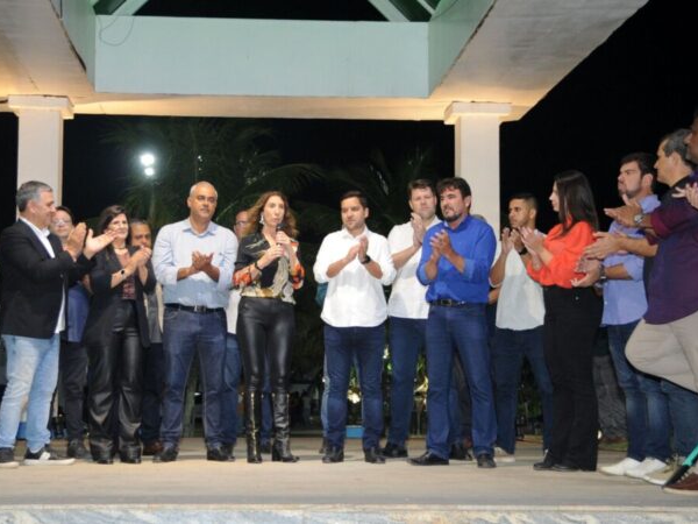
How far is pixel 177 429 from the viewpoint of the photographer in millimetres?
6758

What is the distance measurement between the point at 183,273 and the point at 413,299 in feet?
4.85

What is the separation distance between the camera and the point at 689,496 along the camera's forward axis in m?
4.65

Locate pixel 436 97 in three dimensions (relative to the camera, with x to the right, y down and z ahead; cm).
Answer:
(76, -143, 927)

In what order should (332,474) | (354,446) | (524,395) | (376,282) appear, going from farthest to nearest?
1. (524,395)
2. (354,446)
3. (376,282)
4. (332,474)

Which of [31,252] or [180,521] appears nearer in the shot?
[180,521]

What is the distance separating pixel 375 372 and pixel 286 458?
77 centimetres

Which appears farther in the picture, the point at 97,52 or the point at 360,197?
the point at 97,52

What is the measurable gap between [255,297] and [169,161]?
9.42 meters

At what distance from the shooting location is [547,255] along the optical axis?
6.06m

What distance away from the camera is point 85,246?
645cm

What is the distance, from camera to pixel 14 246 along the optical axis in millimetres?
6311

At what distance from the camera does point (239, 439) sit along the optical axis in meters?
9.63

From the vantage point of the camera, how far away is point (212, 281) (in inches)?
266

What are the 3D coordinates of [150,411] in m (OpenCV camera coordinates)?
(-1.42, 1.07, 7.57)

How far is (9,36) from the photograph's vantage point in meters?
7.67

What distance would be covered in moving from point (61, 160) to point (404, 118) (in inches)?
127

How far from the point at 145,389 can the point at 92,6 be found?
10.8 feet

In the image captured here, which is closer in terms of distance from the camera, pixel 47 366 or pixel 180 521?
pixel 180 521

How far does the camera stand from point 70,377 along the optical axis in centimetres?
719

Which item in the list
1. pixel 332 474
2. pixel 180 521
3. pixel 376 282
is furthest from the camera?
pixel 376 282

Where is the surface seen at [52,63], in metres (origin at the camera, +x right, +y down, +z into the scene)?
(-2.34, -1.57, 8.31)

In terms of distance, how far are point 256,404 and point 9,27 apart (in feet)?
10.6
